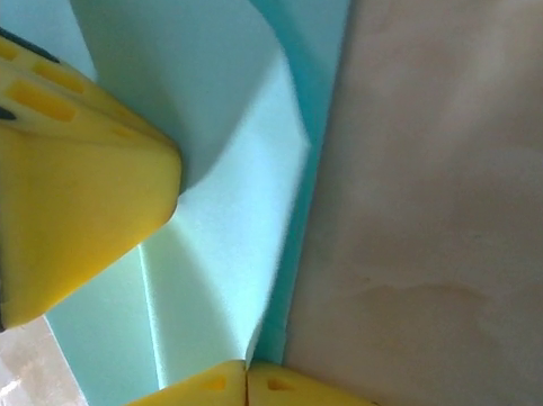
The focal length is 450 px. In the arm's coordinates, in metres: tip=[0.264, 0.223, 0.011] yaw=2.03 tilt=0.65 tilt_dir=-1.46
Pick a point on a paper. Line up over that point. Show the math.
Paper: at (215, 38)
Going straight down, the gripper lands at: (250, 381)
Error right in the image ~ -0.007 m
Error up in the image ~ 0.069 m
Image right, in the arm's axes = (cos(yaw), sin(yaw)) = (cos(2.03), sin(2.03)) = (-0.443, 0.896)
Image up, in the arm's axes = (-sin(yaw), cos(yaw)) = (-0.896, -0.443)
Move = error right * image right + error up * image up = -0.007 * (-0.443, 0.896) + 0.069 * (-0.896, -0.443) = (-0.059, -0.037) m
Goal = tip + move = (0.264, 0.223) + (-0.059, -0.037) = (0.205, 0.186) m
Length of the move = sqrt((-0.059)**2 + (-0.037)**2) = 0.070 m
Lined up before moving (within 0.02 m)? 0.070 >= 0.02, so no
